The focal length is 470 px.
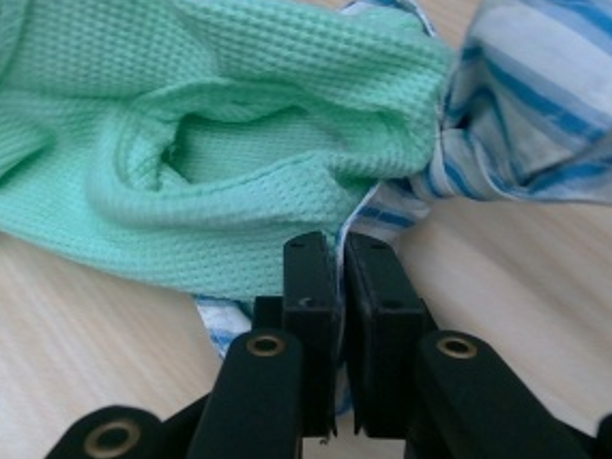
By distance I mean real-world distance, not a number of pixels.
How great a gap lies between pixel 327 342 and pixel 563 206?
0.370ft

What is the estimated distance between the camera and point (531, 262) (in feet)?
0.463

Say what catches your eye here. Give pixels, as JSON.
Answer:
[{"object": "green mesh", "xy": [157, 140]}]

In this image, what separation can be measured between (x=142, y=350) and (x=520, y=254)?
114 millimetres

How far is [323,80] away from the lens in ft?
0.344

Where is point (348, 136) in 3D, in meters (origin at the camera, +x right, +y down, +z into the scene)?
(0.011, -0.023, 0.118)

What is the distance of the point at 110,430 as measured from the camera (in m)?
0.056

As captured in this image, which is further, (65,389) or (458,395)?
(65,389)

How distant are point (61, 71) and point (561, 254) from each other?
0.157 m

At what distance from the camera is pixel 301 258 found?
0.089m

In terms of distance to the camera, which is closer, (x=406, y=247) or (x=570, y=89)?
(x=570, y=89)

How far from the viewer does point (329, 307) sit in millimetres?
74

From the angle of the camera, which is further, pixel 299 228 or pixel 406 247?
pixel 406 247

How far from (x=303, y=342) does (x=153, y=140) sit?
0.265 feet

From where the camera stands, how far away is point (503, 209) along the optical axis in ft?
0.493

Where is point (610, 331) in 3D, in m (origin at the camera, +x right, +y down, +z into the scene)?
(0.084, 0.028, 0.131)

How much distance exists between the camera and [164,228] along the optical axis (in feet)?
0.376

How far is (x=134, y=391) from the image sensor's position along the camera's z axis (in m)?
0.121
